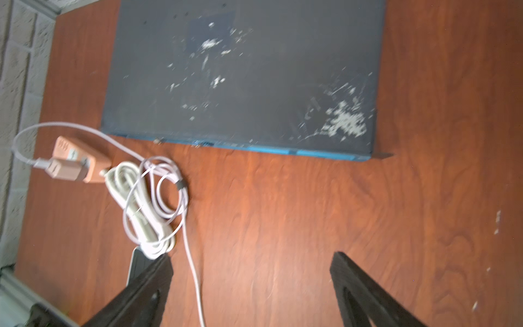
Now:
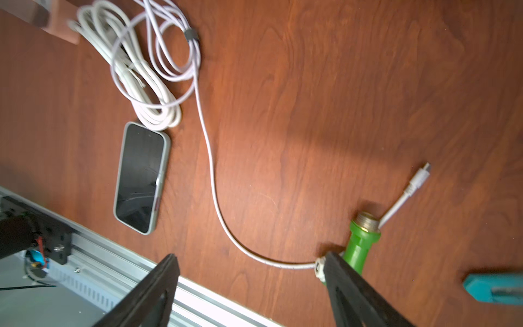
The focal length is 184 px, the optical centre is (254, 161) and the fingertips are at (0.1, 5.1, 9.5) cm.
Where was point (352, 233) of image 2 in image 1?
out of view
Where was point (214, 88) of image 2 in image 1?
[199, 221]
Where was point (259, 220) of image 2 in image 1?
out of view
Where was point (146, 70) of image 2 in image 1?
[149, 210]
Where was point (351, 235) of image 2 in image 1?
out of view
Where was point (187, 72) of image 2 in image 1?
[178, 211]
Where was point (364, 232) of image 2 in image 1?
out of view
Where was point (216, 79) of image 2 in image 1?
[200, 214]
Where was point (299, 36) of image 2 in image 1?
[255, 185]
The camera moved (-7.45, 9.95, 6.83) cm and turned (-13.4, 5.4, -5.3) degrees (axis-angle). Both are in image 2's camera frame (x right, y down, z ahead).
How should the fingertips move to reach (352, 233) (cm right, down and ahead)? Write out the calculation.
Match in image 1: out of view, so can't triangulate
Depth ≈ 19.5 cm
Right of the camera ≈ 10.5 cm
Down from the camera ≈ 7.2 cm
Offset = (right, down, depth) − fingertips = (10.5, 7.2, 19.5) − (0.1, 5.1, 9.5) = (10.4, 2.1, 10.0) cm
If I closed now, would that point be between the fingertips? no
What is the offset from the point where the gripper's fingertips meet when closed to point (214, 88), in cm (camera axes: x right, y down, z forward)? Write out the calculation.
Match in image 1: (199, 221)
Lens distortion: small, but non-square pixels can throw off triangulation
Depth ≈ 23.8 cm
Right of the camera ≈ -5.1 cm
Down from the camera ≈ -8.8 cm
Offset = (right, down, depth) − fingertips = (-5.1, -8.8, 23.8) − (0.1, 5.1, 9.5) = (-5.2, -13.9, 14.3) cm
If I closed now, would that point be between the fingertips? no
